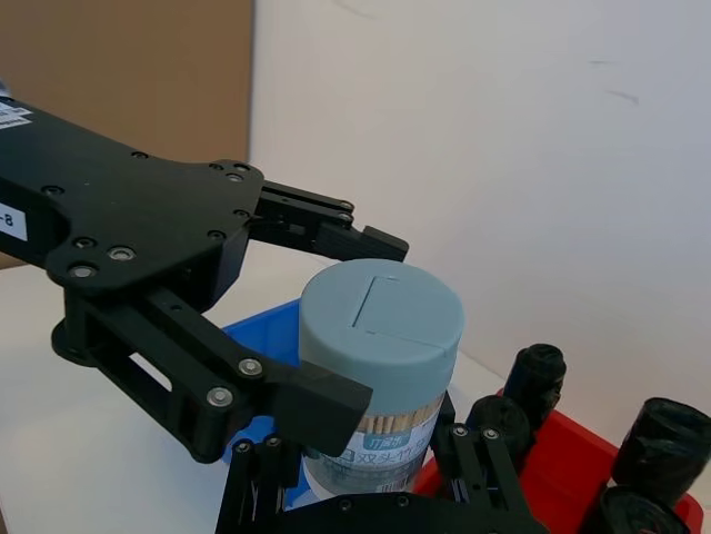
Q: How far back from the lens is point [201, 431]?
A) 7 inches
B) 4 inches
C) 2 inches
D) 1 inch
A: B) 4 inches
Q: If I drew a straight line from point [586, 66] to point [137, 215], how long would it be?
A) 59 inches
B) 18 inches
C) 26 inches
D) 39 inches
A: B) 18 inches
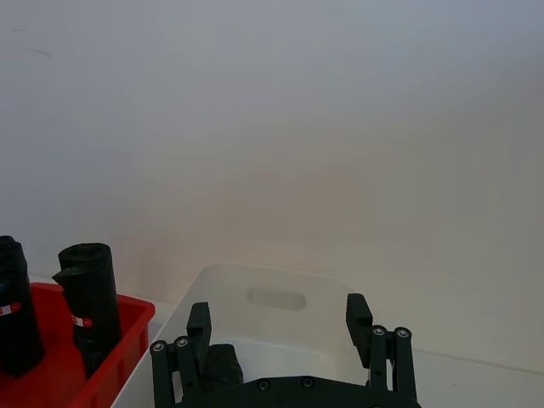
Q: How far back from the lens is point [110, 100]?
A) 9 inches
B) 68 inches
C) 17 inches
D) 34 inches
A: C) 17 inches
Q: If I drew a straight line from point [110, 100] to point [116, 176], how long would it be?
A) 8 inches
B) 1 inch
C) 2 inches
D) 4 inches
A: D) 4 inches
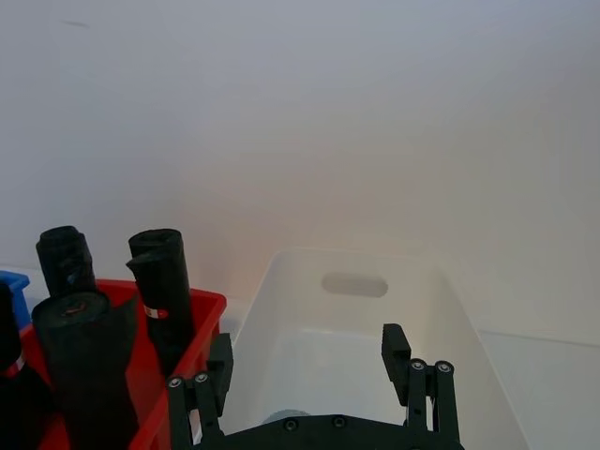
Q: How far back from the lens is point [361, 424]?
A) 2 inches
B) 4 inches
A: B) 4 inches
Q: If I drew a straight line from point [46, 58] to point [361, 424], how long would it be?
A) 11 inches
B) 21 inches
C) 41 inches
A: B) 21 inches
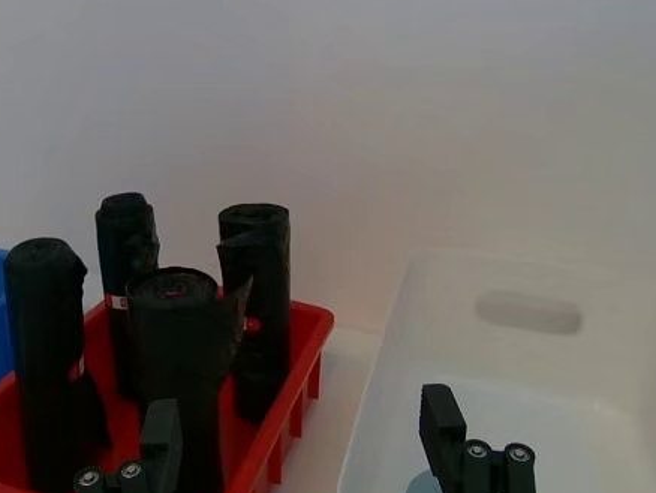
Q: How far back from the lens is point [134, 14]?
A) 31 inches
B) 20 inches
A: B) 20 inches
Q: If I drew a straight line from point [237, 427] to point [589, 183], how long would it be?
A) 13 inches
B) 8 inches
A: A) 13 inches
